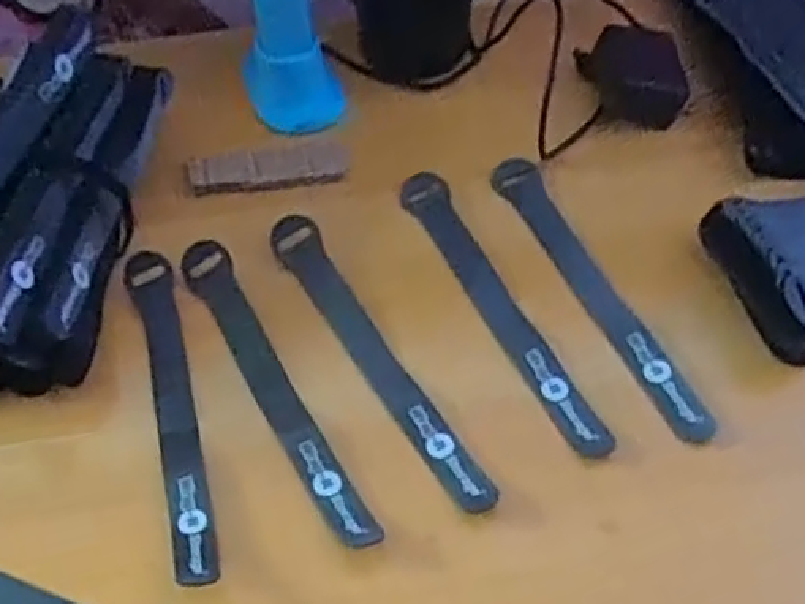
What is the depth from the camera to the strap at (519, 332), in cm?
48.7
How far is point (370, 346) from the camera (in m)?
0.468
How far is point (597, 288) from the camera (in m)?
0.489
